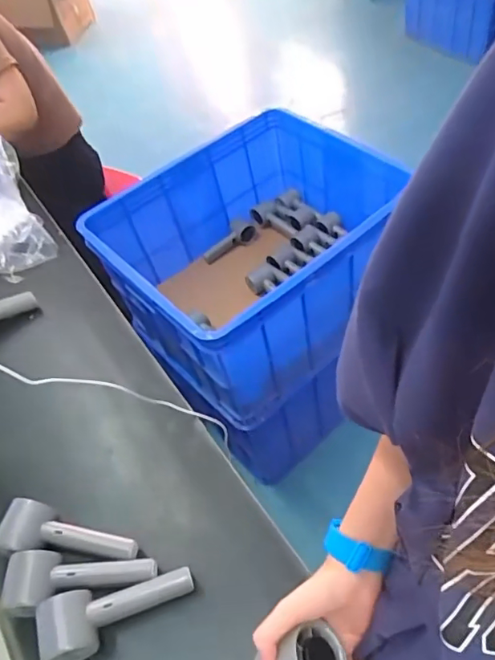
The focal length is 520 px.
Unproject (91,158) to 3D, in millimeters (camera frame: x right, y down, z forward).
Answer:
(-367, -409, 1309)

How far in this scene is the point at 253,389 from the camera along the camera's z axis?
103.7cm

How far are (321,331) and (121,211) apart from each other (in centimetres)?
49.1

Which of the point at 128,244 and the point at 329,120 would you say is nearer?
the point at 128,244

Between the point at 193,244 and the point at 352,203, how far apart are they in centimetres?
40.5

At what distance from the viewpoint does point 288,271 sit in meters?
1.270

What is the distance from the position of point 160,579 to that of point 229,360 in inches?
17.39

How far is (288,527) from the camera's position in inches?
47.84

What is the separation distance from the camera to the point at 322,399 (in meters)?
1.232

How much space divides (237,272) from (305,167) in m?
0.318

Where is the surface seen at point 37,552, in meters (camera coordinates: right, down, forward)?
(-0.225, 0.242, 0.580)

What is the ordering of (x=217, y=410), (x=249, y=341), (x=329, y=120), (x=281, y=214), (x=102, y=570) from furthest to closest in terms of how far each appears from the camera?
(x=329, y=120) > (x=281, y=214) > (x=217, y=410) > (x=249, y=341) > (x=102, y=570)

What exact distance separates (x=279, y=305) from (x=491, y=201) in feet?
2.528

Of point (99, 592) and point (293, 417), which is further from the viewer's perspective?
point (293, 417)

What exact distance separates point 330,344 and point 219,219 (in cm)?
42.5

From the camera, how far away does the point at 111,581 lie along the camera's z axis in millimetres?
574

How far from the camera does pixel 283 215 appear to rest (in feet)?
4.397

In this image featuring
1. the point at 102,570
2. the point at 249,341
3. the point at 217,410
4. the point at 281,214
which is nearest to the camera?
the point at 102,570

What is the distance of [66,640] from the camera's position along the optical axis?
52.1 centimetres

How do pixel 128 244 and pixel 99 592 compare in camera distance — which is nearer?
pixel 99 592

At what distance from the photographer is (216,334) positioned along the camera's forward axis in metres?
0.877

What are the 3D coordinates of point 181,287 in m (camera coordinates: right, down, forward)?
(-0.158, -0.106, 1.330)

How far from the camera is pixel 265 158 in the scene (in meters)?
1.308
